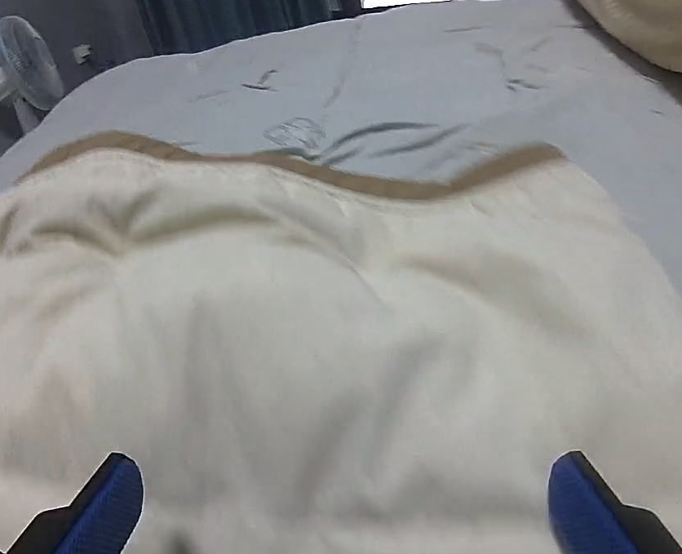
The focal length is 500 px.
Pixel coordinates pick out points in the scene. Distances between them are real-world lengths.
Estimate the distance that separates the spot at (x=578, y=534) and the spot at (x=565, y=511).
I'd say 0.8 centimetres.
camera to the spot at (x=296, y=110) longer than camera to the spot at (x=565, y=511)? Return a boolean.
True
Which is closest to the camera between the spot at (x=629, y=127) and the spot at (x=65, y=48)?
The spot at (x=629, y=127), by the look of it.
